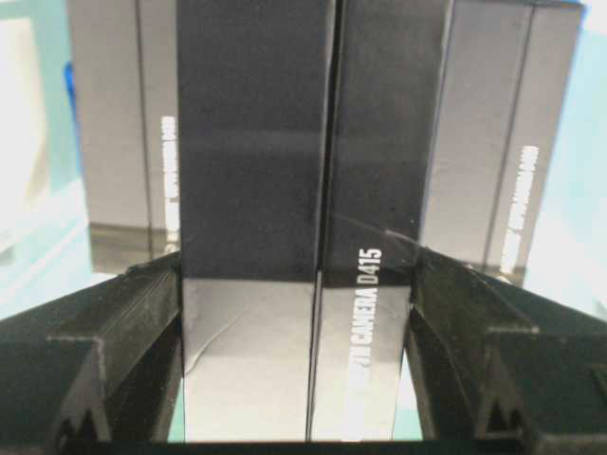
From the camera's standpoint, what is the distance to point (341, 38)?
11.1cm

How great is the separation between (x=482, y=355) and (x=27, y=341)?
0.069 meters

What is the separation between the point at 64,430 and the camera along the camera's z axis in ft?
0.267

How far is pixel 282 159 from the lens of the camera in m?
0.120

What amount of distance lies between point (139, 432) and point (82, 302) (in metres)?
0.028

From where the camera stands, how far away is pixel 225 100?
0.115 metres

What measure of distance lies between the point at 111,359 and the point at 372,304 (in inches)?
2.37

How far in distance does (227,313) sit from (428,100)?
0.061 meters

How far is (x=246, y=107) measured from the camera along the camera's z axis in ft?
0.379

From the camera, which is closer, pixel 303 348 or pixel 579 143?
pixel 303 348

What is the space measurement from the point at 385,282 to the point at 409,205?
18 mm

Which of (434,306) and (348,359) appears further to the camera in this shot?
(348,359)

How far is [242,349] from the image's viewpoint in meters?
0.138

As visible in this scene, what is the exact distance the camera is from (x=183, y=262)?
12.8 cm

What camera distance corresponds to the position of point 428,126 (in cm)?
11.8

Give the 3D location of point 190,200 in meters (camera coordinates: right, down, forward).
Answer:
(-0.022, -0.007, 0.123)

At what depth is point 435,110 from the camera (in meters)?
0.117

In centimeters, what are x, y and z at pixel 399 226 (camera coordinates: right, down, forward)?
(2.0, -0.2, 12.6)

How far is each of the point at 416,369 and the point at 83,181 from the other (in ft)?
0.678

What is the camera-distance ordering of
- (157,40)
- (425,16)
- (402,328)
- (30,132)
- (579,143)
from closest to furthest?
(425,16), (402,328), (157,40), (30,132), (579,143)

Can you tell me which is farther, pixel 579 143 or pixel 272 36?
pixel 579 143

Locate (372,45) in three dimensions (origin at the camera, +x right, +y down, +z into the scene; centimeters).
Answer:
(1.3, -3.5, 11.2)

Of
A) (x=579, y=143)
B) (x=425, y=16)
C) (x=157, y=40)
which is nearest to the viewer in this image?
(x=425, y=16)
